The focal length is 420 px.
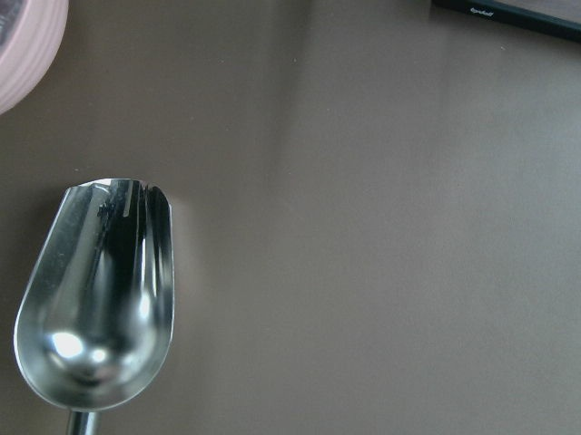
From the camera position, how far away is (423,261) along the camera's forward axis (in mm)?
304

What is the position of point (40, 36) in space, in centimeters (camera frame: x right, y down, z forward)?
(-13.3, -9.5, 22.2)

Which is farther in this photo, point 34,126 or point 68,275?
point 34,126

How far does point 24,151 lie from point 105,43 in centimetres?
9.5

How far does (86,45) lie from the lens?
29.1 cm

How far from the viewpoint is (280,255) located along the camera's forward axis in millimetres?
302

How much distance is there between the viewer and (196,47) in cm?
29.3

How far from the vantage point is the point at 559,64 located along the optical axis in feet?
0.983

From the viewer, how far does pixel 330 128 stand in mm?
298

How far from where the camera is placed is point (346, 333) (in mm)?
305

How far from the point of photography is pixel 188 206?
0.978 ft

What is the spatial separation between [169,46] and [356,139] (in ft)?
0.479

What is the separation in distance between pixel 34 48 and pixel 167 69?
8.9 centimetres

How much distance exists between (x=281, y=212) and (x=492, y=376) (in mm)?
197

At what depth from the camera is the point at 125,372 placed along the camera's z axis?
269mm

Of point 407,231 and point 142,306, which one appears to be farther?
point 407,231

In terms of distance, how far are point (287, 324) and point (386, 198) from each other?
4.56 inches

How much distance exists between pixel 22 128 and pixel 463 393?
370 millimetres

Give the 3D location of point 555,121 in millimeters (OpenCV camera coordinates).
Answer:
(190, -68, 301)

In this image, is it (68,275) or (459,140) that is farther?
(459,140)

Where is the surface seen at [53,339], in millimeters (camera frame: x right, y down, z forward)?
(-149, 77, 262)
